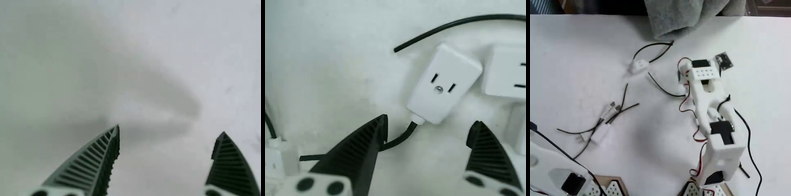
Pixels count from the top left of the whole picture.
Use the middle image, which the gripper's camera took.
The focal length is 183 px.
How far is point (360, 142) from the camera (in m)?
0.104
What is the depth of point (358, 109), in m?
0.171
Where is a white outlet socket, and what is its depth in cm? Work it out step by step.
Position in the image: (444, 83)
Endpoints: (425, 119), (462, 54)
Apparent size = √((462 - 425)² + (119 - 54)²) = 75 px
True size ≈ 5.4 cm
Depth = focal length × true size / apparent size = 183 × 5.4 / 75 = 13.2 cm
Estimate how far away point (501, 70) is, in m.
0.114
